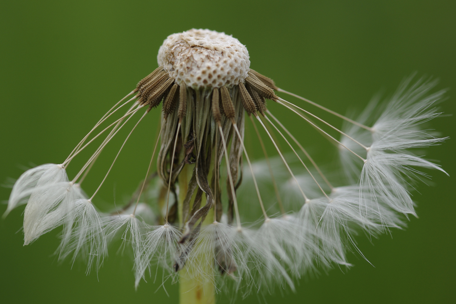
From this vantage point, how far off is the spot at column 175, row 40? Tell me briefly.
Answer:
It's roughly 5.7 cm from the lens.
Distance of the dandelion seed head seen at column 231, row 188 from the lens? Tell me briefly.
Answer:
It's 5.8 cm away.
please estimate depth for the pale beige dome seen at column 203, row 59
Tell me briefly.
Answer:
Around 5.4 cm.
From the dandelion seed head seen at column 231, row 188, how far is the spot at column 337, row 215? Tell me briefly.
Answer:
~1.3 cm
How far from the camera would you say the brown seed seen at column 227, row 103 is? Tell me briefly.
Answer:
Around 5.4 cm.
